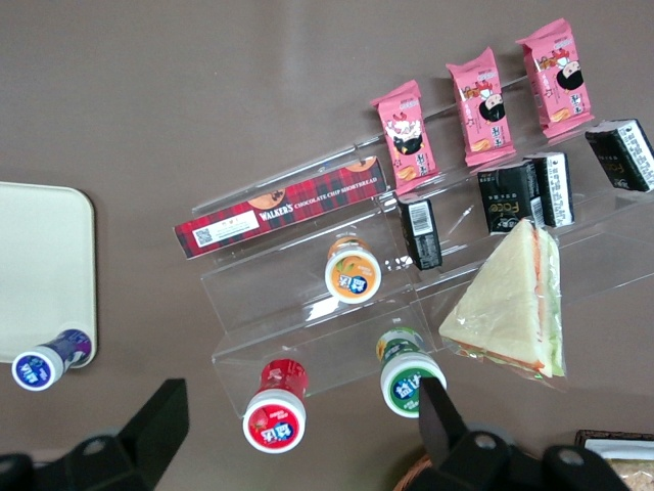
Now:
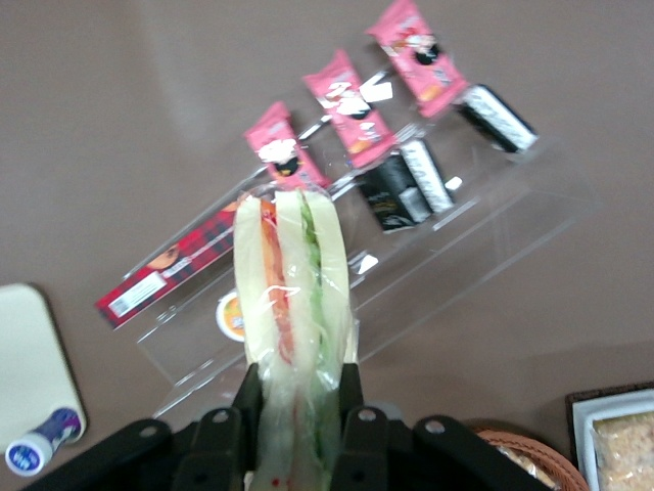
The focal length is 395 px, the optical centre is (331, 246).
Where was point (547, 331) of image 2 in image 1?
[578, 366]
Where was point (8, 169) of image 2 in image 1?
[98, 65]
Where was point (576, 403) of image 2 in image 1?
[589, 439]
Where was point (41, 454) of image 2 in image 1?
[53, 372]
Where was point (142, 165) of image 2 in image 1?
[244, 102]
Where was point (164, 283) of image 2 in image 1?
[258, 225]
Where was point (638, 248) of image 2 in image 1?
out of view
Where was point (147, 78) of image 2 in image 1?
[277, 17]
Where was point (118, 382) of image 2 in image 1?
[144, 316]
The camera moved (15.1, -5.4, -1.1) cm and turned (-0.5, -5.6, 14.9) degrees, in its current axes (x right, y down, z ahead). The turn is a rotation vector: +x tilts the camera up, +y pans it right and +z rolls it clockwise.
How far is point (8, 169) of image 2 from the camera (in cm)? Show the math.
Same point in image 1: (98, 65)
Lens distortion: small
With the camera's turn undone = (98, 65) rotated by (0.5, 5.6, -14.9) degrees = (110, 129)
Parallax in x = 110 - 8 = 102 px
Pixels from centre = 110 - 331 = -221 px
Depth = (focal length * move right - pixels from centre * move ahead) / parallax = (395 * 15.1 - (-221) * (-1.1)) / 102 = (5964.5 - 243.1) / 102 = 5721.4 / 102 = 56.1 cm
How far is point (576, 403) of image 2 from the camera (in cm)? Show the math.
Same point in image 1: (589, 439)
Lens distortion: small
With the camera's turn undone = (589, 439) rotated by (0.5, 5.6, -14.9) degrees = (692, 366)
Parallax in x = 692 - 576 = 116 px
Pixels from centre = 692 - 331 = 361 px
Depth = (focal length * move right - pixels from centre * move ahead) / parallax = (395 * 15.1 - 361 * (-1.1)) / 116 = (5964.5 - (-397.1)) / 116 = 6361.6 / 116 = 54.8 cm
